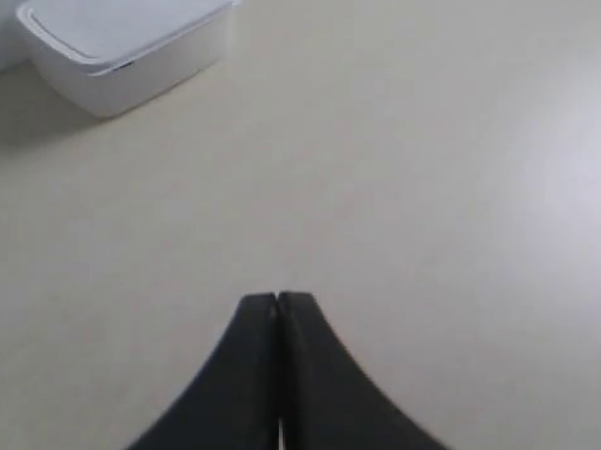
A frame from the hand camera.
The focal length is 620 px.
Say how much deeper the surface at (190, 92) sits than the surface at (74, 296). ~15.1 centimetres
Say how much deeper the surface at (241, 65) sits than the surface at (181, 345). ~20.2 centimetres
Say how much deeper the surface at (562, 323) sits than the surface at (270, 415). ~36.6 centimetres
Tell me the distance from the viewpoint to the surface at (317, 61). ~63.8 centimetres
Judging from the image, how far is the surface at (74, 296) from the surface at (181, 345)? ~8.7 centimetres
